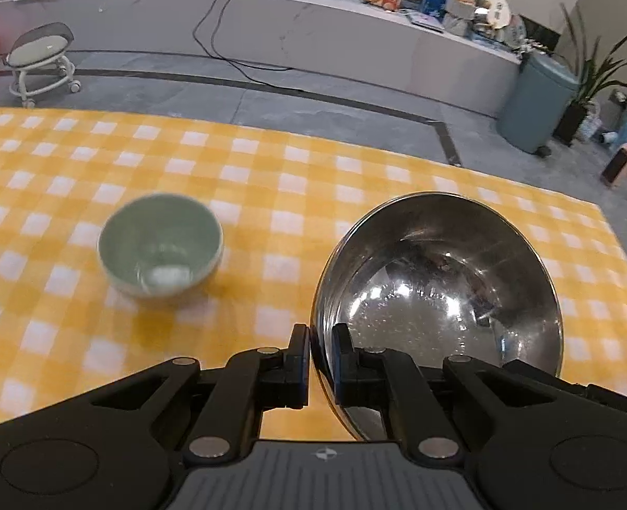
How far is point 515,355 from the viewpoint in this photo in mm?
168

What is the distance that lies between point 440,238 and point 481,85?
5.007 ft

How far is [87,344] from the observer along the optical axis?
245mm

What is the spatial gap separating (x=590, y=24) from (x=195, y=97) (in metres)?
1.799

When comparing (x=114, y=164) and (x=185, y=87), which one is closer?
(x=114, y=164)

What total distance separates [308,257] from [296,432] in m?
0.152

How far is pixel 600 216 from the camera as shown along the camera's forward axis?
0.497m

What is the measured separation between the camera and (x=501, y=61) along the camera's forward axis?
4.256 ft

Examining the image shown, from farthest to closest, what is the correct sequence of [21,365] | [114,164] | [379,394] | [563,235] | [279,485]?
[563,235] → [114,164] → [21,365] → [379,394] → [279,485]

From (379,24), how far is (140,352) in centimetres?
141.2

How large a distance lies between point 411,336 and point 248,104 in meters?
1.174

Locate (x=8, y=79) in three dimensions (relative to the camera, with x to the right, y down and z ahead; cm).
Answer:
(-128.1, -71.0, 112.3)

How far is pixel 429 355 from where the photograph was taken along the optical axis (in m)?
0.172

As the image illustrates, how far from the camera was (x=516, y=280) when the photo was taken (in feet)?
0.577

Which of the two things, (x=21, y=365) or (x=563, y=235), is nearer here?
(x=21, y=365)

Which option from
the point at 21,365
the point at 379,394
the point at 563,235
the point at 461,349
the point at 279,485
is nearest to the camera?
the point at 279,485

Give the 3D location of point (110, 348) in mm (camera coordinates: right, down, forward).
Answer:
(-146, 68, 249)

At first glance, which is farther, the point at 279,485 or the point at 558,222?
the point at 558,222

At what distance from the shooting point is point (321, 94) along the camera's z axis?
1.318 meters

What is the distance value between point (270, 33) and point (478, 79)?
0.851m

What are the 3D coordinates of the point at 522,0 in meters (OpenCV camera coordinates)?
(0.923, -1.119, 1.270)

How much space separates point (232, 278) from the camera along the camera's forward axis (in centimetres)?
30.9

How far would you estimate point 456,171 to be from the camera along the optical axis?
0.474 meters
